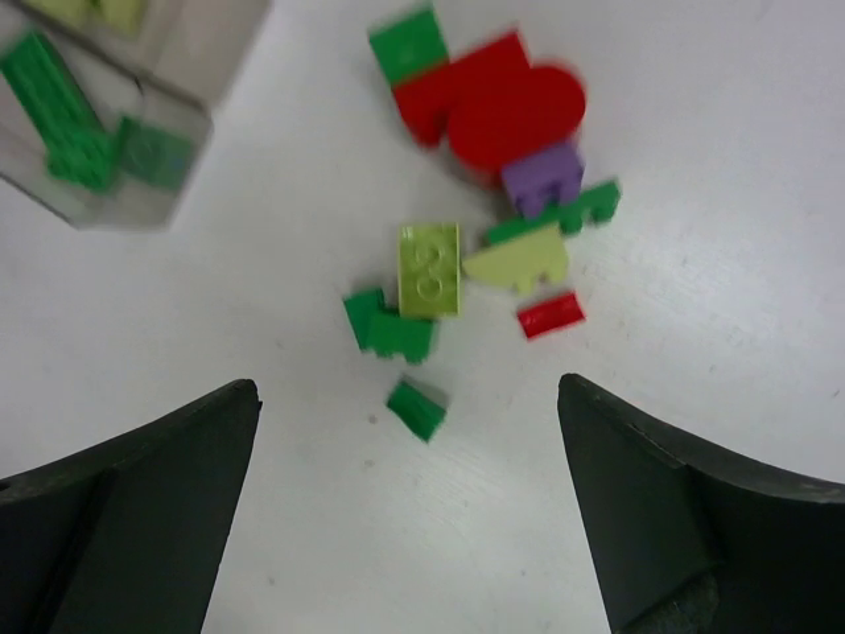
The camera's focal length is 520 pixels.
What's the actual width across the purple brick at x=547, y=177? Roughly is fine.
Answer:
About 3 centimetres
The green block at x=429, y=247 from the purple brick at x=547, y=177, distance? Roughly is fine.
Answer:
About 7 centimetres
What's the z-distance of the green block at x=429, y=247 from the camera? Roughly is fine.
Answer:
About 27 centimetres
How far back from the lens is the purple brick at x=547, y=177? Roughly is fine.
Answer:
About 21 centimetres
